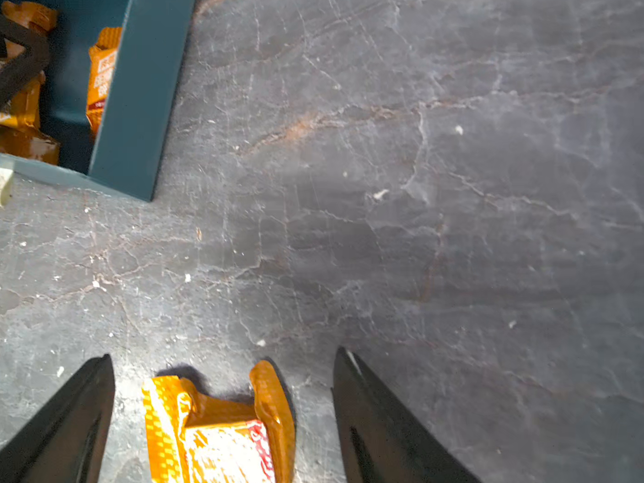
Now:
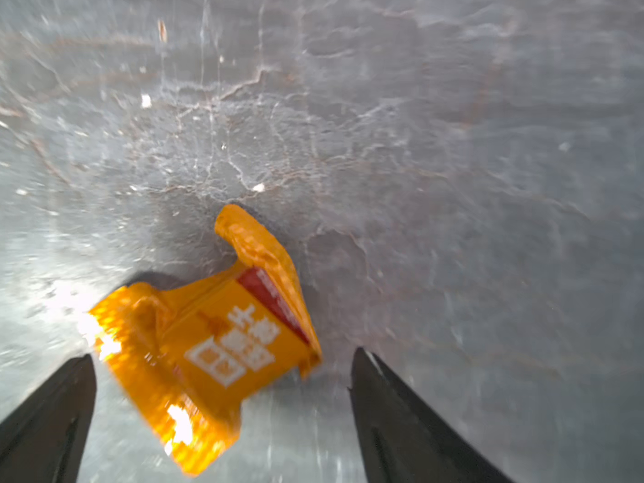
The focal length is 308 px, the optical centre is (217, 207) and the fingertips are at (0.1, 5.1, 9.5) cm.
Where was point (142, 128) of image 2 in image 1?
[184, 296]
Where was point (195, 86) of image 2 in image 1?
[218, 268]
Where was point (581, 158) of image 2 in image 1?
[530, 335]
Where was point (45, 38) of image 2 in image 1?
[132, 238]
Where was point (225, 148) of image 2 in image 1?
[238, 312]
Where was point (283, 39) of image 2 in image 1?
[275, 238]
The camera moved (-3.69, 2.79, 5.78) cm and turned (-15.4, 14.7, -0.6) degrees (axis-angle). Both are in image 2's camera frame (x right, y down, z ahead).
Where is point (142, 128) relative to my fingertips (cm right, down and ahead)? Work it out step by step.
Same point in image 1: (184, 296)
Lens distortion: small, but non-square pixels can throw off triangulation
Depth by eye ≈ 11.9 cm
Right of the camera ≈ -2.9 cm
Down from the camera ≈ -2.8 cm
Offset = (right, down, depth) - fingertips = (-2.9, -2.8, 11.9) - (0.1, 5.1, 9.5) = (-3.0, -7.9, 2.4) cm
Between the fingers? no
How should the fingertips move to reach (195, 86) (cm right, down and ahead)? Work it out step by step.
Same point in image 1: (218, 268)
Lens distortion: small, but non-square pixels can throw off triangulation
Depth by eye ≈ 11.7 cm
Right of the camera ≈ -0.8 cm
Down from the camera ≈ -4.3 cm
Offset = (right, down, depth) - fingertips = (-0.8, -4.3, 11.7) - (0.1, 5.1, 9.5) = (-0.9, -9.4, 2.2) cm
Between the fingers? no
